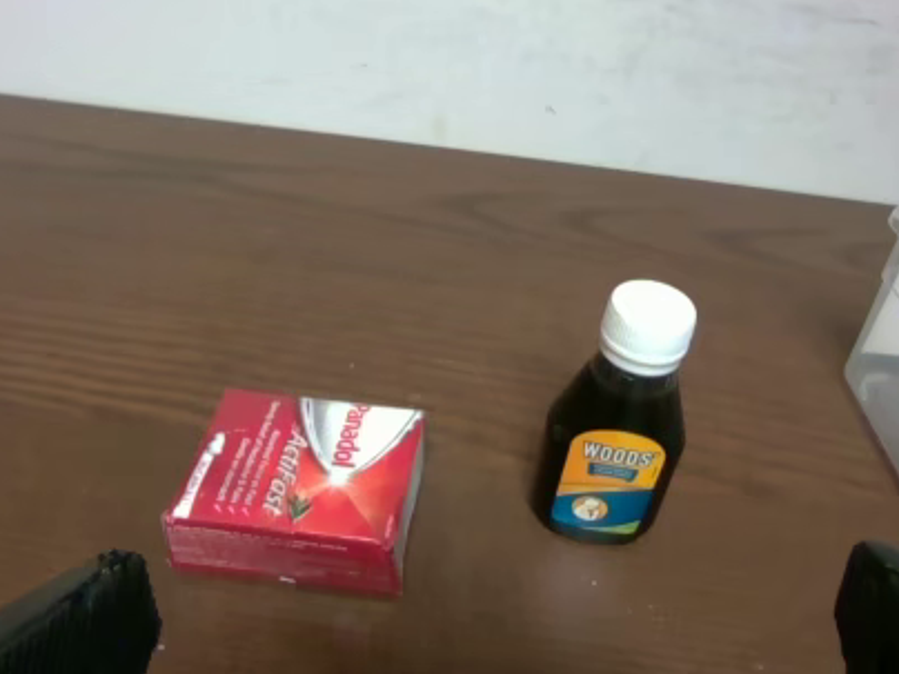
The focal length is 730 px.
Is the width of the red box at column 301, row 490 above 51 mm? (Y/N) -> Y.
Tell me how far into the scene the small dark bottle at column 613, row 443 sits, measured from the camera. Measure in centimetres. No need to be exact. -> About 26 cm.
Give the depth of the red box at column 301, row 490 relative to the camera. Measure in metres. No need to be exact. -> About 0.27 m.
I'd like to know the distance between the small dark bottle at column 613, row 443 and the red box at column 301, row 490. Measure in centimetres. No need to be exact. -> About 12 cm.
